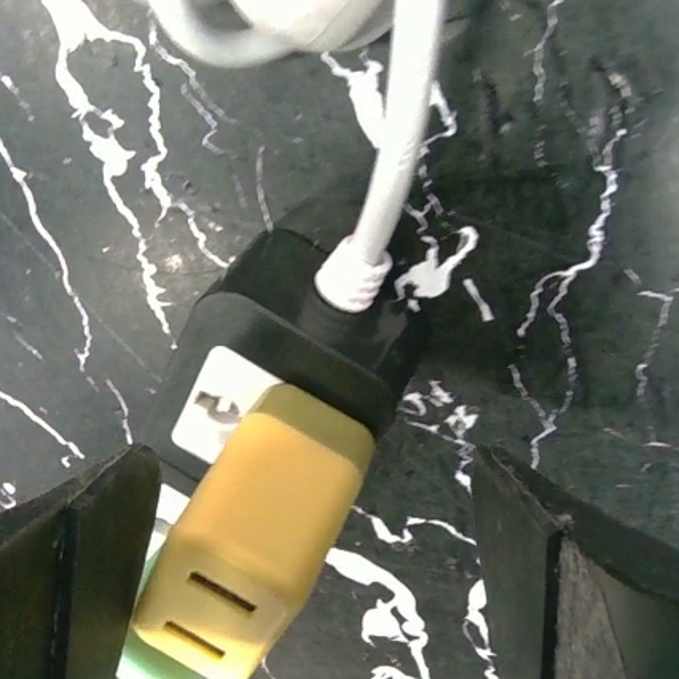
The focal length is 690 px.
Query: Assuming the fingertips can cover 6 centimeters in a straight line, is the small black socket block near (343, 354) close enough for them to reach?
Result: Yes
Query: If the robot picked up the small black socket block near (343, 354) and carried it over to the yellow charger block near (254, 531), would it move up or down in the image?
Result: down
